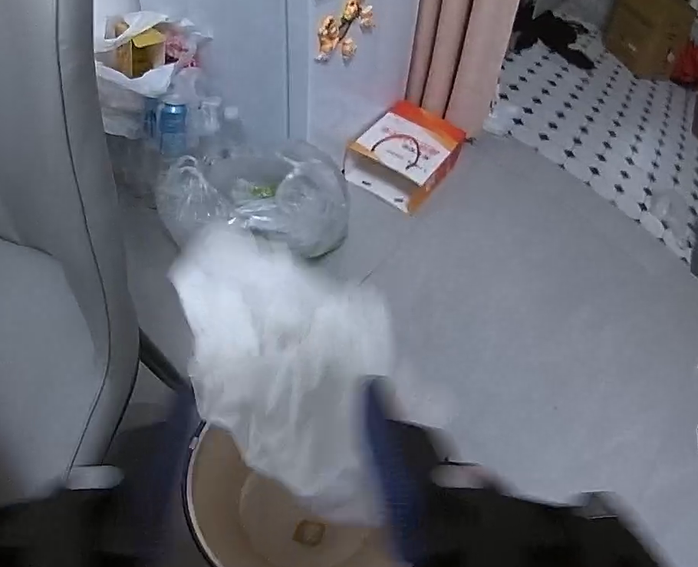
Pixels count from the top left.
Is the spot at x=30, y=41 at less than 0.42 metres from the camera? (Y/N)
Y
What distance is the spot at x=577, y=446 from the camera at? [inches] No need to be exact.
34 inches
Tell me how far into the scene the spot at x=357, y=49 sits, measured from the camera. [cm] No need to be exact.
90 centimetres
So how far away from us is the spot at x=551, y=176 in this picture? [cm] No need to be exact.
129 centimetres
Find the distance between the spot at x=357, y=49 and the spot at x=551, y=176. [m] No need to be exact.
0.72 metres
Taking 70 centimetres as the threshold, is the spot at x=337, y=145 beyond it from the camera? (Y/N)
Y
